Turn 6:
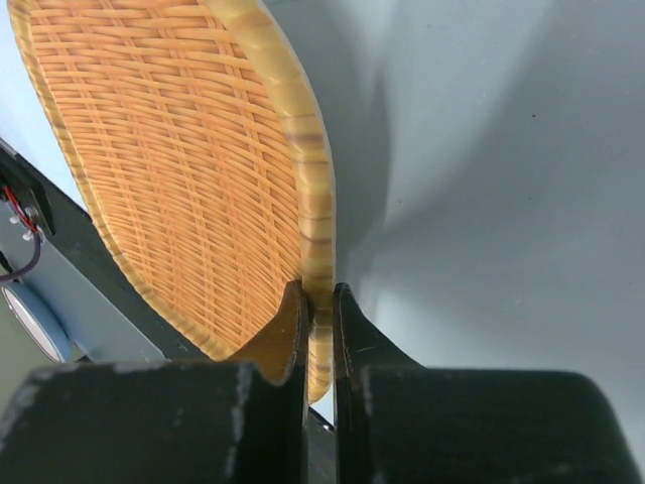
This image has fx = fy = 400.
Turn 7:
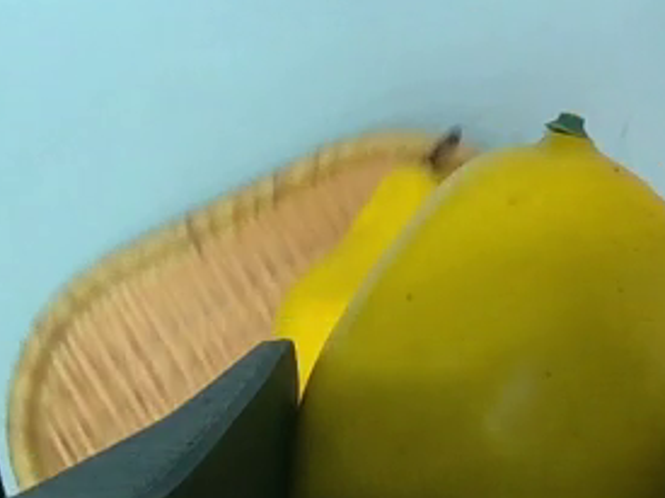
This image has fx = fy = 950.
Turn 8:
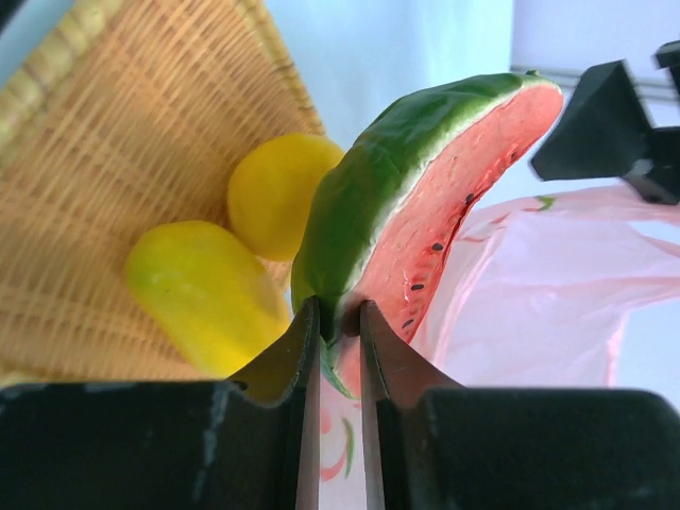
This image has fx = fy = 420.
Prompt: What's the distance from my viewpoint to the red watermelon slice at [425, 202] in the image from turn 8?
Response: Approximately 13.6 cm.

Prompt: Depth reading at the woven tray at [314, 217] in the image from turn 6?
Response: About 11.9 cm.

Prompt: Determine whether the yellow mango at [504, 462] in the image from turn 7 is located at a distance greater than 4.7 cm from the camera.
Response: yes

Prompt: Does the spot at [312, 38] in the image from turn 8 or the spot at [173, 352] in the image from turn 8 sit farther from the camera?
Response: The spot at [312, 38] in the image from turn 8, by depth.

